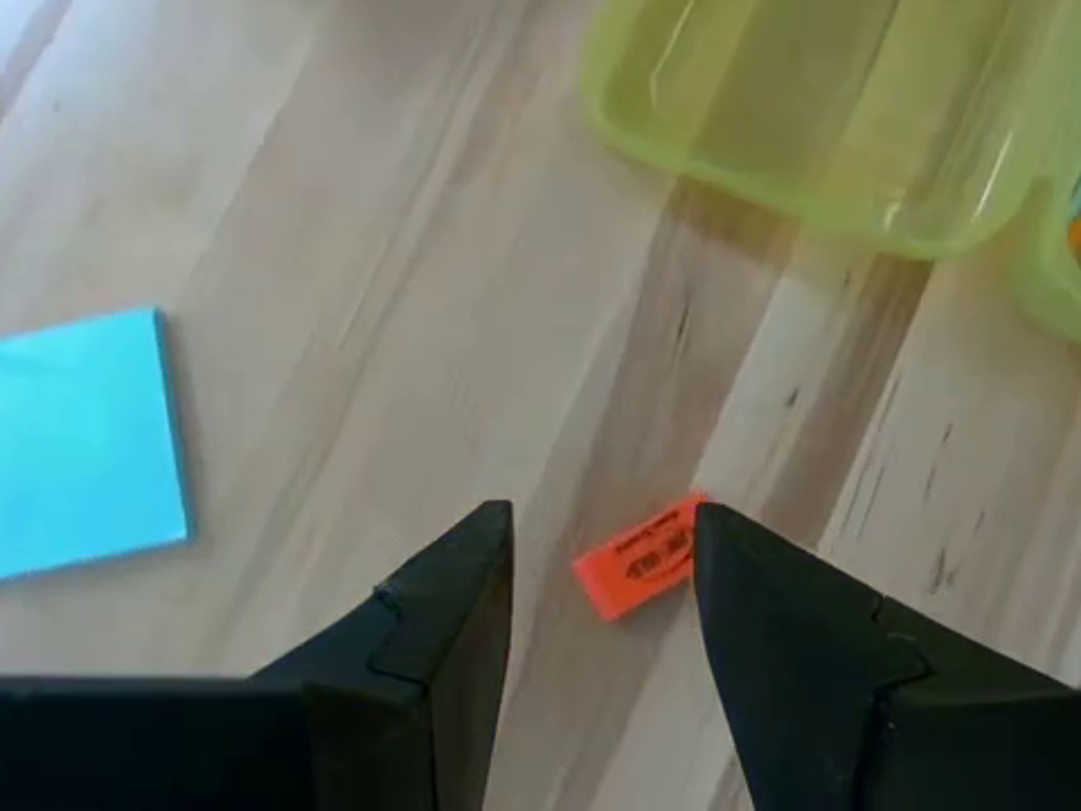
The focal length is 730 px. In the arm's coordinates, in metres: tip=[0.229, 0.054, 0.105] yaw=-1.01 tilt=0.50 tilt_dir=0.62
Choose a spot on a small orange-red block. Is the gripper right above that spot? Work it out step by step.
Small orange-red block: at (638, 555)
Where the gripper would land: (597, 529)
Error right in the image ≈ 0.012 m
Error up in the image ≈ -0.007 m
Image right, in the arm's axes = (cos(yaw), sin(yaw)) = (cos(-1.01), sin(-1.01)) = (0.532, -0.847)
Image up, in the arm's axes = (-sin(yaw), cos(yaw)) = (0.847, 0.532)
Move = error right × image right + error up × image up = 0.012 × (0.532, -0.847) + (-0.007) × (0.847, 0.532) = (0.000, -0.014) m
New position = tip + move = (0.229, 0.054) + (0.000, -0.014) = (0.229, 0.040) m
Length of the move = √(0.000² + (-0.014)²) = 0.014 m
Lined up (within 0.02 m)? 0.014 < 0.02, so yes
